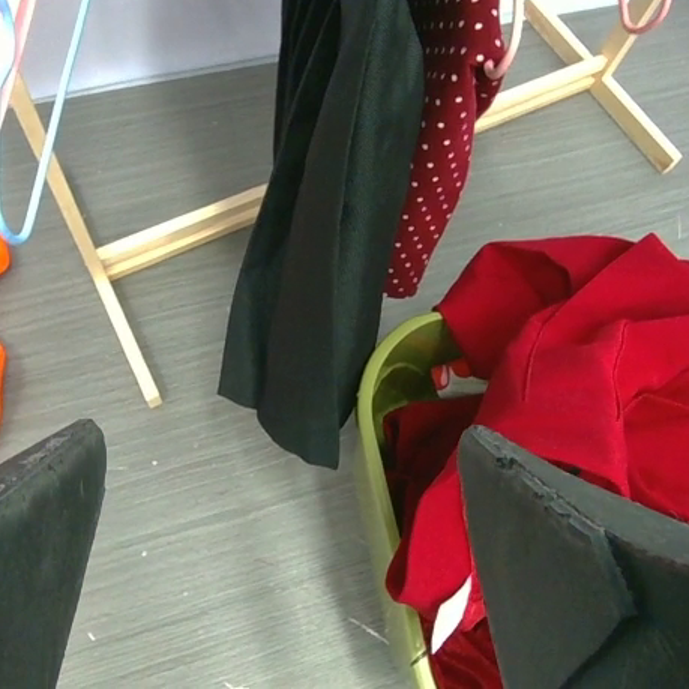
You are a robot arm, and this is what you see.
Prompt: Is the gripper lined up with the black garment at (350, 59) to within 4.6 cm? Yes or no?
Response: Yes

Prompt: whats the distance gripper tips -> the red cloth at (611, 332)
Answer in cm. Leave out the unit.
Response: 25.8

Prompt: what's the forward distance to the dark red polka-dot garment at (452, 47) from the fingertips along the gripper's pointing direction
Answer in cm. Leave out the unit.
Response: 22.9

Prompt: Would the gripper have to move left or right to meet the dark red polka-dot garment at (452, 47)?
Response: right

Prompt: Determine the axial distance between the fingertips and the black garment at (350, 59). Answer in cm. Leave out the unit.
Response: 15.2

